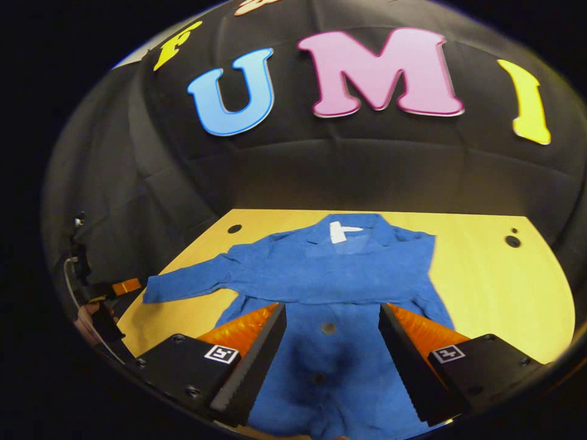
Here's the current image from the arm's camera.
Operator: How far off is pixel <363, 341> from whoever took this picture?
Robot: ~8.6 inches
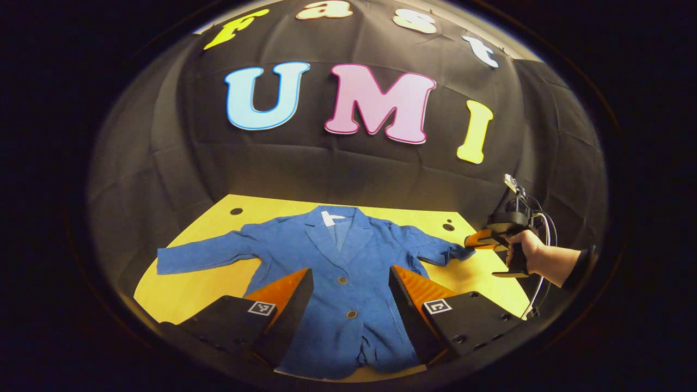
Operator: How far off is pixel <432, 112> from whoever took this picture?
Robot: ~19.3 inches
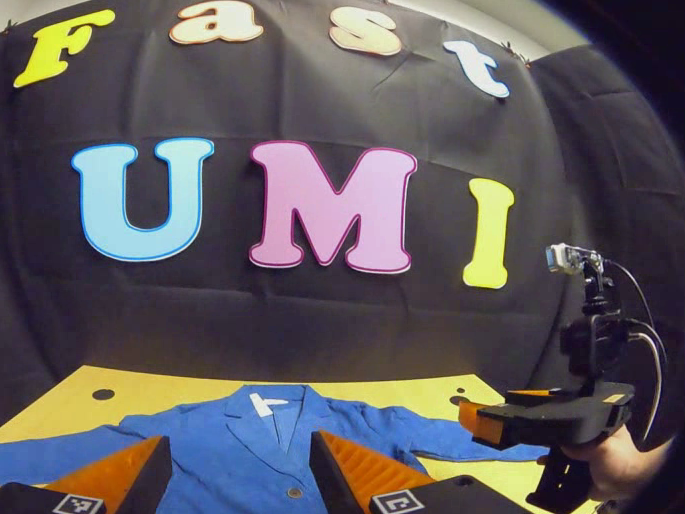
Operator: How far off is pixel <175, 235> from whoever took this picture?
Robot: ~24.2 inches
